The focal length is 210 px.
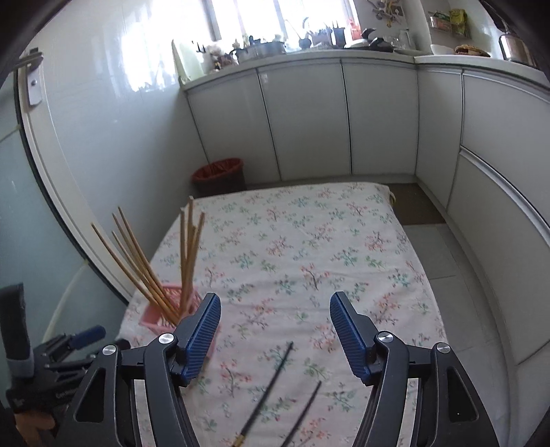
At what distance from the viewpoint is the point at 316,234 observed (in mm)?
439

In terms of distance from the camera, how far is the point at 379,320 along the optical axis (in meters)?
0.275

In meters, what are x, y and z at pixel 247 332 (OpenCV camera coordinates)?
(-0.045, 0.142, 0.309)

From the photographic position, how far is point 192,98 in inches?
33.95

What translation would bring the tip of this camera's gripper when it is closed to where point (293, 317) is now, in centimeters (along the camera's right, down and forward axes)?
(2.6, 8.1, 18.6)

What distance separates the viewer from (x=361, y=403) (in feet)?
0.629

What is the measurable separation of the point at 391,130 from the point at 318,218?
2.666ft

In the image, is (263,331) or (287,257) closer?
(263,331)

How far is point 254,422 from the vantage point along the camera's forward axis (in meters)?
0.198

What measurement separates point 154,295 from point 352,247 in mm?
355

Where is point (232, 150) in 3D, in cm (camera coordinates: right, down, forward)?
(-23.5, -49.8, 106.0)

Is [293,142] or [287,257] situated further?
[293,142]

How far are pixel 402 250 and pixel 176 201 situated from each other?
2.849ft

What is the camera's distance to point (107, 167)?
18.78 inches

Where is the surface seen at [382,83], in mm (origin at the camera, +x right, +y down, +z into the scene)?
(506, -757, 703)

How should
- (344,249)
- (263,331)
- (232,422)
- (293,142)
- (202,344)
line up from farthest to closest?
(293,142)
(344,249)
(263,331)
(232,422)
(202,344)

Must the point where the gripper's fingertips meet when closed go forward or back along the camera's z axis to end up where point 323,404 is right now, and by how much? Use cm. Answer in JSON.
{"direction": "forward", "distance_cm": 7.5}

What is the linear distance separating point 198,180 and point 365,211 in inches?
29.04

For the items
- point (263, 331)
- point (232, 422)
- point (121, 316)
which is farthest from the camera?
point (121, 316)

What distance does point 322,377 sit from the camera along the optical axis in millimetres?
233

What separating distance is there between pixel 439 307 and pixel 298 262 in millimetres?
549

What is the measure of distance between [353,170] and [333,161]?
0.401 feet

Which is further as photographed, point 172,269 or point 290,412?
point 172,269

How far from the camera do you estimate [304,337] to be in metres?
0.285

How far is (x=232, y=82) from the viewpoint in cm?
80.0

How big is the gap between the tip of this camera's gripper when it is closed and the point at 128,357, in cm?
9.2

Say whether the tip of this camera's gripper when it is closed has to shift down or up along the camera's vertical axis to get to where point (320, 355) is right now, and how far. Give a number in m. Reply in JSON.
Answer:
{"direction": "down", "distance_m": 0.119}
